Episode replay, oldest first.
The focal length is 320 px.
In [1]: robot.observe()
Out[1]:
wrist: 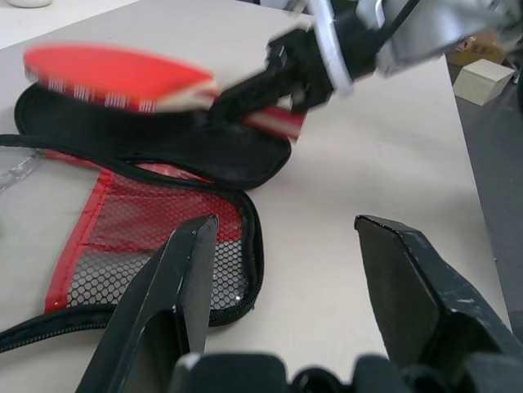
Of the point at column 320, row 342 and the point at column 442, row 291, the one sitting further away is the point at column 320, row 342.
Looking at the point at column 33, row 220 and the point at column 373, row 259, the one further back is the point at column 33, row 220.
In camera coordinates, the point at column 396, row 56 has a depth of 9 in.
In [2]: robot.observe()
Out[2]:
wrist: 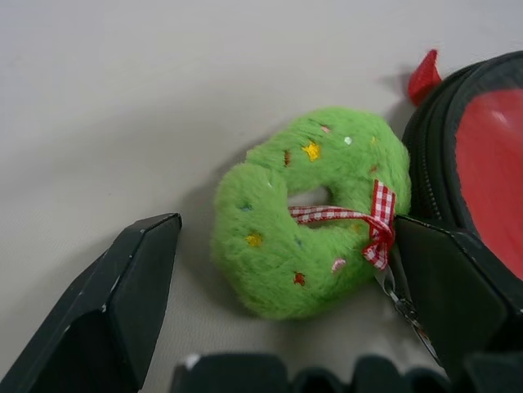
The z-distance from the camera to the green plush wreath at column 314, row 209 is 4 in.
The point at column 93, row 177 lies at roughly 4 in from the camera.
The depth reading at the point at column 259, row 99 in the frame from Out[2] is 5 in.
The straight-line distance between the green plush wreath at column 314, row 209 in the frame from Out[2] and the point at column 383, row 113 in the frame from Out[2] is 3 in.
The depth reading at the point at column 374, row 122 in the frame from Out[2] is 4 in.
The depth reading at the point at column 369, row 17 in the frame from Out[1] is 9 in.
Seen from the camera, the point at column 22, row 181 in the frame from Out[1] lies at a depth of 9 in.
